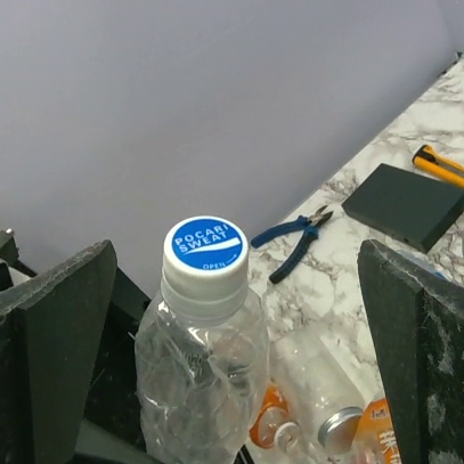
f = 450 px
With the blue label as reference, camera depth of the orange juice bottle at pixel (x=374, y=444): farther.
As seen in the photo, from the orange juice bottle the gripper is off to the left.
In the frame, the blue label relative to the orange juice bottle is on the left.
